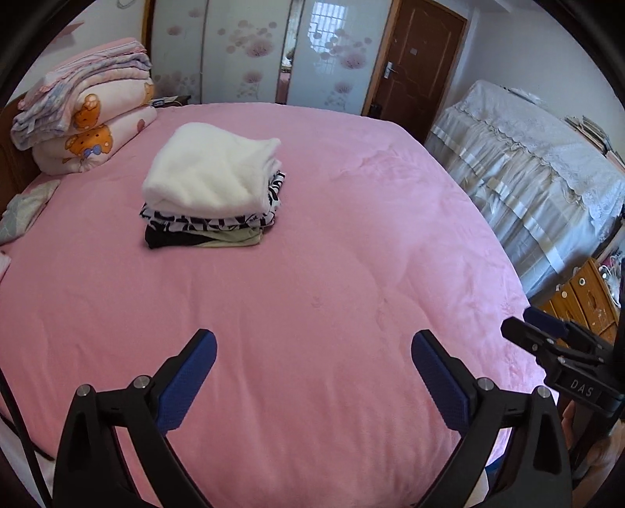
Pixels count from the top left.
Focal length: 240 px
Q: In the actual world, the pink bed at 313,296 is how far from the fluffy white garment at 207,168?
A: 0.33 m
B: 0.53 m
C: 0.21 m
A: A
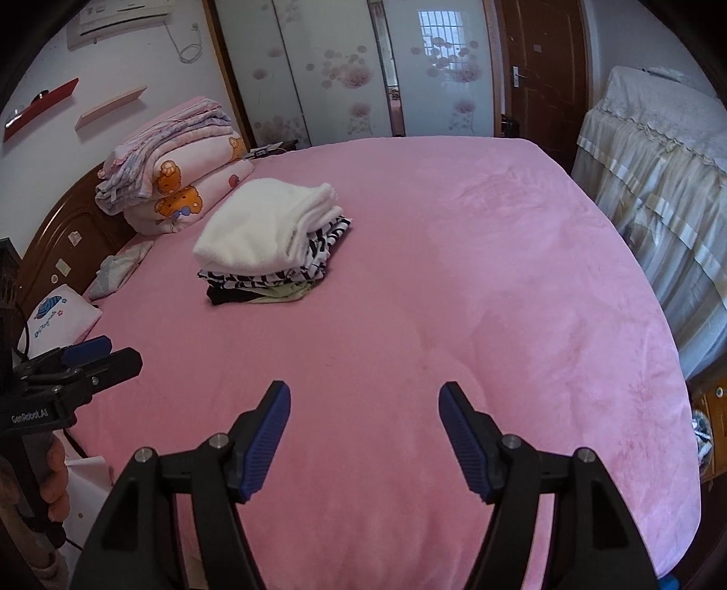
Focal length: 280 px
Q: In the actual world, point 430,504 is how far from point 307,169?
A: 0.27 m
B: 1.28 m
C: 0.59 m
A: B
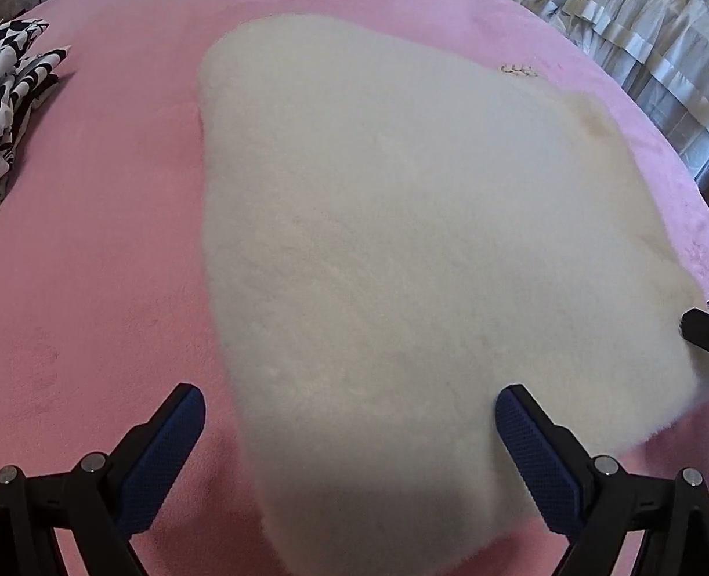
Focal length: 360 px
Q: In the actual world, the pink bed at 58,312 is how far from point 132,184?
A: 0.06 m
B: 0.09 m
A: B
